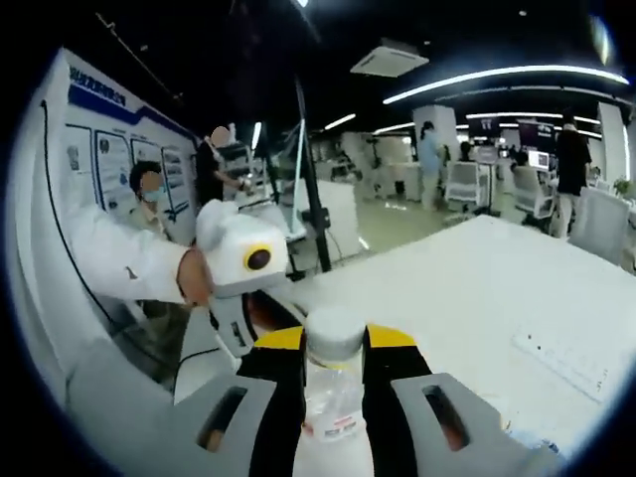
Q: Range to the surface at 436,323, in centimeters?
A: It's about 33.1 cm away.
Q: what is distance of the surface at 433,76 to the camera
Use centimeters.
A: Approximately 305.2 cm.
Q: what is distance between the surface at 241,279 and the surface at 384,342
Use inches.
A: That's roughly 5.0 in.
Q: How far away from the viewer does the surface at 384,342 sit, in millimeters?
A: Looks like 86 mm.
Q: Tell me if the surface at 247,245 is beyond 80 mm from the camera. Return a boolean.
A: true
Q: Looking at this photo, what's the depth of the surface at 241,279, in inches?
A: Close to 6.4 in.
